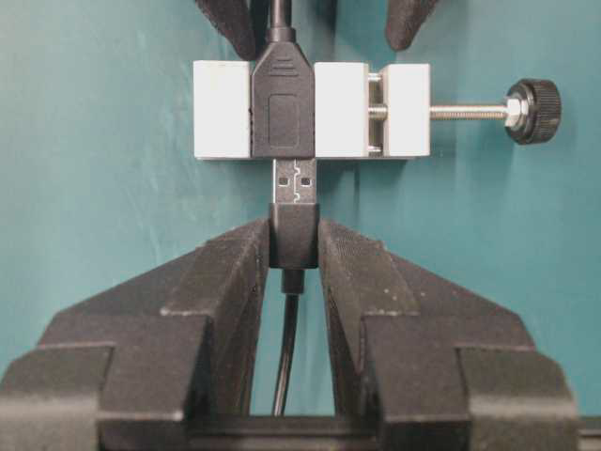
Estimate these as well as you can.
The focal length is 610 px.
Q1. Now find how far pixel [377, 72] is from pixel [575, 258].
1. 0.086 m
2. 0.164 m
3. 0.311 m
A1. 1

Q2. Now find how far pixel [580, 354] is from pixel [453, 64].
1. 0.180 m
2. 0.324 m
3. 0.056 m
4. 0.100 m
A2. 4

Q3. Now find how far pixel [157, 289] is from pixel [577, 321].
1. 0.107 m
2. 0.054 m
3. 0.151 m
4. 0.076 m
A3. 3

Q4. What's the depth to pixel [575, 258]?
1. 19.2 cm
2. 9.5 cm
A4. 1

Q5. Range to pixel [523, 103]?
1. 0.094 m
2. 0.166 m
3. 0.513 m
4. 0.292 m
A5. 2

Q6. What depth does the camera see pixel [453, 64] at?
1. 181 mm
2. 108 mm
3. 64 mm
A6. 1

